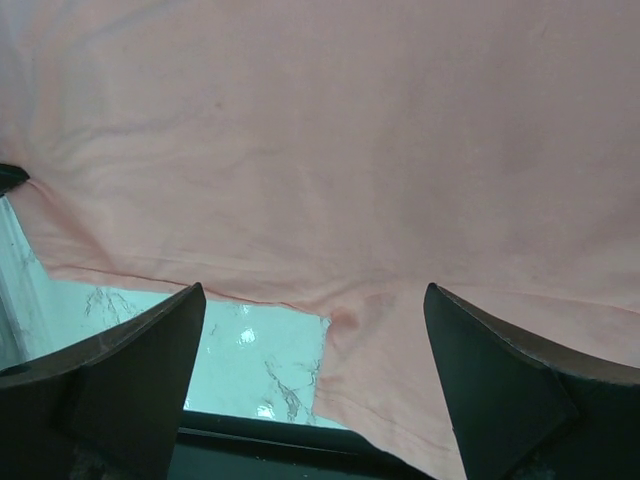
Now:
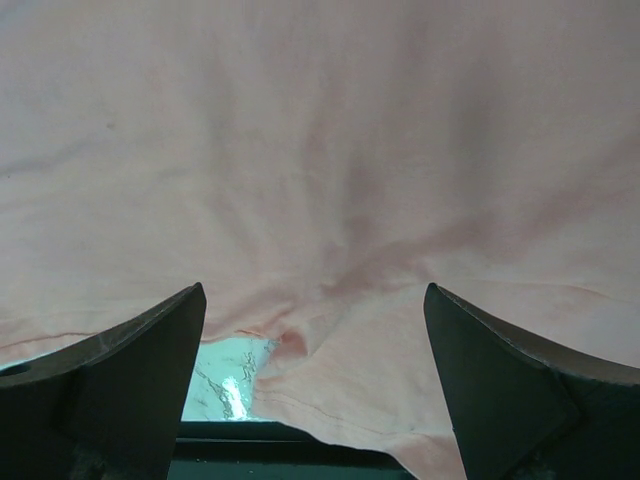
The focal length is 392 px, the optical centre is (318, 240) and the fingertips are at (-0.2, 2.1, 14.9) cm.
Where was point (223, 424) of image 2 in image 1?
[285, 425]
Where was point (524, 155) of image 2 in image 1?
[578, 184]
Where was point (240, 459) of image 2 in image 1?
[297, 462]
